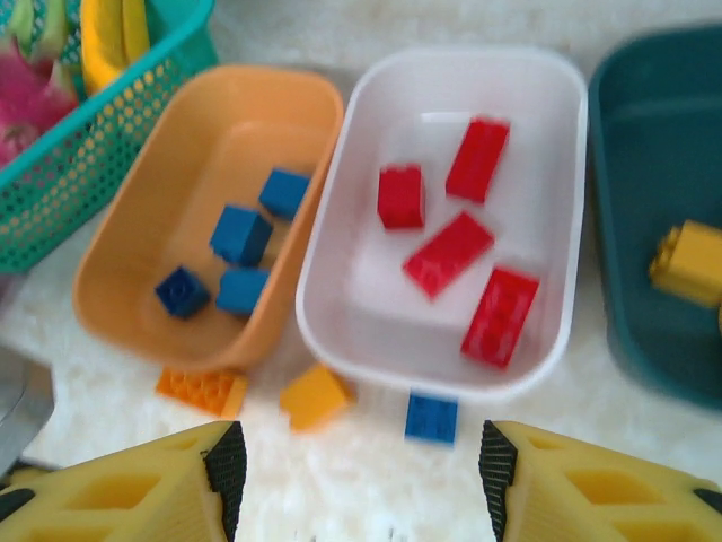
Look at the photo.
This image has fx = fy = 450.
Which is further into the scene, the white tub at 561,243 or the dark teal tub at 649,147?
The dark teal tub.

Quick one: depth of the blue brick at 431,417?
284 millimetres.

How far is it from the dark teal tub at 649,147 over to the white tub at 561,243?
130 millimetres.

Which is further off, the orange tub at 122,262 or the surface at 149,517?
The orange tub at 122,262.

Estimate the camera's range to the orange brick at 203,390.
326 millimetres.

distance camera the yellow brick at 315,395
294 millimetres.

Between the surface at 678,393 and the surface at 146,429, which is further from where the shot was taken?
The surface at 146,429.

